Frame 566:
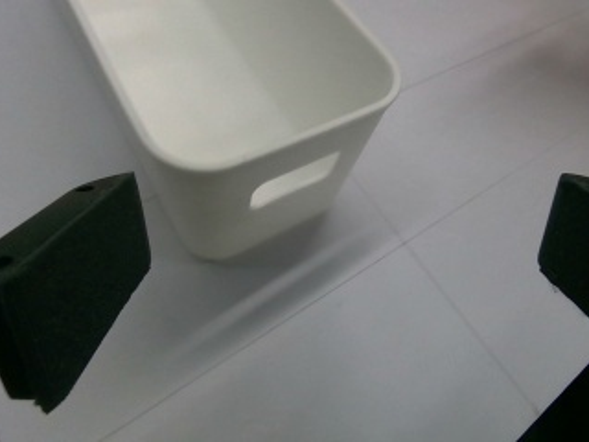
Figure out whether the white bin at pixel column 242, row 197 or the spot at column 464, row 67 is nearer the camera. white bin at pixel column 242, row 197
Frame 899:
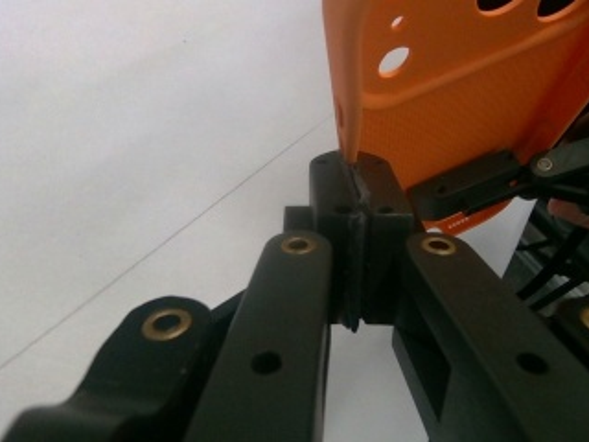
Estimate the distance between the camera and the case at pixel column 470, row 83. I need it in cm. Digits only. 11.0
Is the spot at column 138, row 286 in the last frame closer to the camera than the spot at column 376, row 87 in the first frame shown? No.
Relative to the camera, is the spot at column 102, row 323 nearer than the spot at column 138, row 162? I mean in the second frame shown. Yes.
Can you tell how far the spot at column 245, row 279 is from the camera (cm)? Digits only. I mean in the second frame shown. 24.5
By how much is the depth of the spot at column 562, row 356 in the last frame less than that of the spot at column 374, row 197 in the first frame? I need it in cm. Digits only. 18.2
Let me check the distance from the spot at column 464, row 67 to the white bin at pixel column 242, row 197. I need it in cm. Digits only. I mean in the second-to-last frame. 23.8
